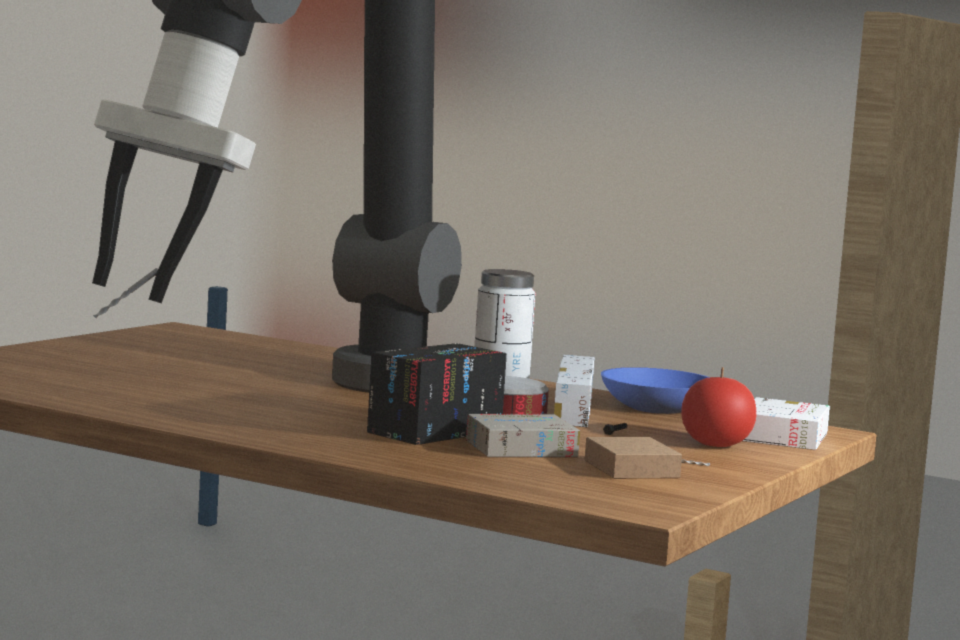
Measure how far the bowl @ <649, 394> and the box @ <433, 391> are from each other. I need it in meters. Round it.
~0.3 metres

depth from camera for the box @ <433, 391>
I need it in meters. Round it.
~1.7 metres

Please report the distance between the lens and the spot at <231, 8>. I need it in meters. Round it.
~1.5 metres

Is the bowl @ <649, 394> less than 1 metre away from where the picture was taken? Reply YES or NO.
NO

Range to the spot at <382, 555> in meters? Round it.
~4.8 metres

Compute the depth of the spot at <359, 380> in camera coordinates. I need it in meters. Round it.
~1.9 metres

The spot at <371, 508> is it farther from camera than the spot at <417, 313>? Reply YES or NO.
YES

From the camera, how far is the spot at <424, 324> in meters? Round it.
~2.0 metres

